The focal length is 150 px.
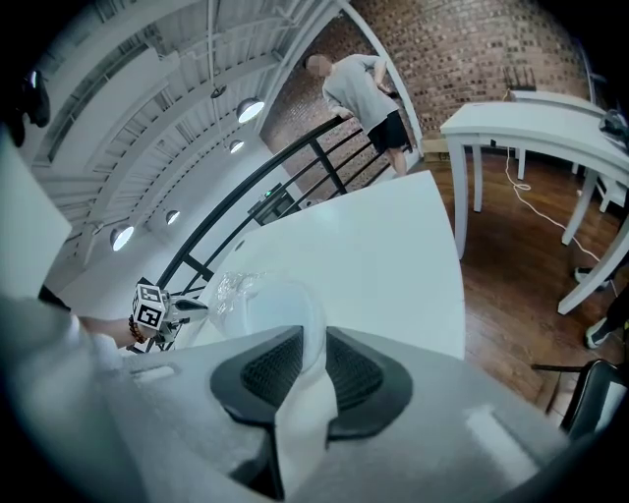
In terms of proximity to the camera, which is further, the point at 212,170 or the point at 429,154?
the point at 212,170

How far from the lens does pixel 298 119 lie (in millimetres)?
2825

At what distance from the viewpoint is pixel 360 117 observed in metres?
1.023

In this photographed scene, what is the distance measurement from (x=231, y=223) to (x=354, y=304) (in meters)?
5.714

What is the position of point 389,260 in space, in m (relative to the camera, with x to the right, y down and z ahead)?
(0.091, 0.012, 0.175)

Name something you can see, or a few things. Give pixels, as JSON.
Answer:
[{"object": "white material", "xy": [280, 306]}]

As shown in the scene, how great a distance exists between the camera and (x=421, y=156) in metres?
1.657

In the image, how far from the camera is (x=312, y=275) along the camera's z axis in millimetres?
240

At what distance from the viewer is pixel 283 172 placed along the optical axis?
539.6cm

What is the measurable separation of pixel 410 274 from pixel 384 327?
6.4 centimetres

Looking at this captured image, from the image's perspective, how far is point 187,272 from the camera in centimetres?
382.8

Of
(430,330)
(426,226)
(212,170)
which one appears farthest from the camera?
(212,170)

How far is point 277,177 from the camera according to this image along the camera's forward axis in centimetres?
532.8

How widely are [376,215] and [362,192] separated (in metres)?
0.110

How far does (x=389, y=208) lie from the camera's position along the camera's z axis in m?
0.234

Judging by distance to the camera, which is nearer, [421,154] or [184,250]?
[184,250]

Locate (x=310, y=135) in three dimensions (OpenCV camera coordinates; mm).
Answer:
(-55, -968, 1055)

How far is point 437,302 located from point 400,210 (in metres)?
0.154
